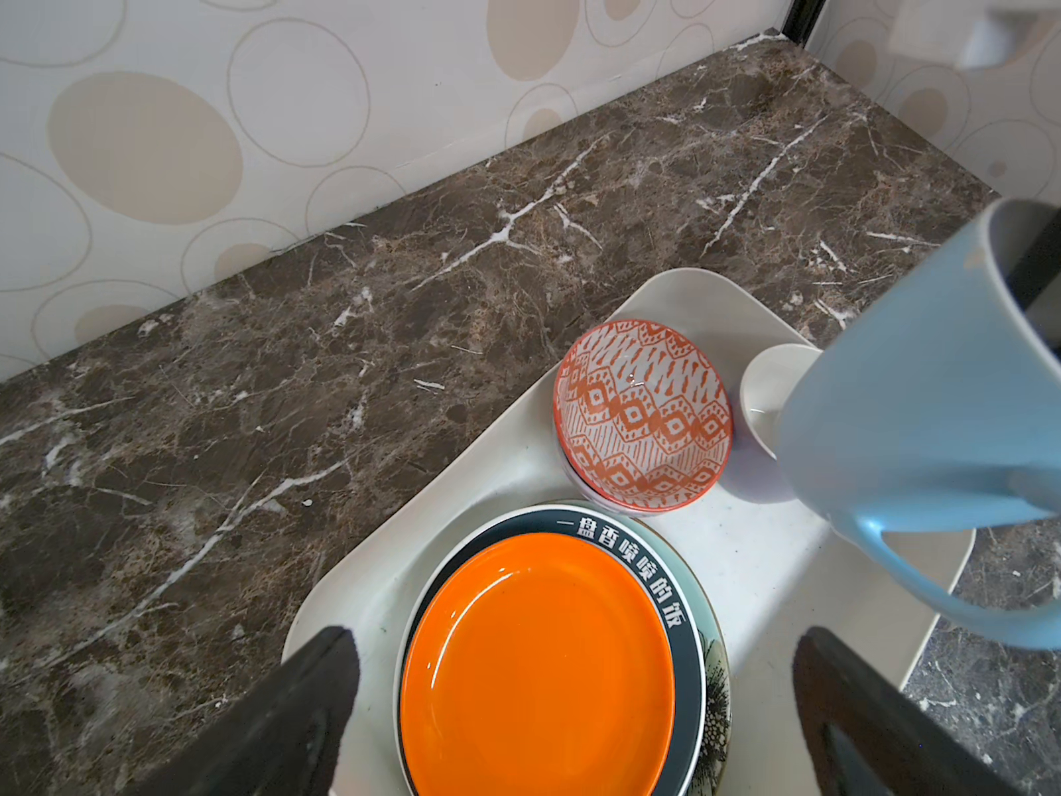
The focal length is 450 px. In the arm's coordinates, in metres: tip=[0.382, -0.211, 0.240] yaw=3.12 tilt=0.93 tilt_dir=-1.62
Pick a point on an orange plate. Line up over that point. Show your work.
Orange plate: pixel (536, 668)
Spot straight below the gripper: (558, 646)
Offset right in the picture ≈ -0.013 m
Offset up in the picture ≈ -0.010 m
Picture right, in the arm's axes = (cos(yaw), sin(yaw)) = (cos(3.12), sin(3.12)) = (-1.000, 0.022)
Picture up, in the arm's axes = (-sin(yaw), cos(yaw)) = (-0.022, -1.000)
Move = offset right × picture right + offset up × picture up = -0.013 × (-1.000, 0.022) + (-0.010) × (-0.022, -1.000) = (0.013, 0.010) m
Goal = tip + move = (0.382, -0.211) + (0.013, 0.010) = (0.395, -0.201) m
Length of the move = √(0.013² + 0.010²) = 0.016 m
Lined up before moving (within 0.02 m)? 0.016 < 0.02, so yes
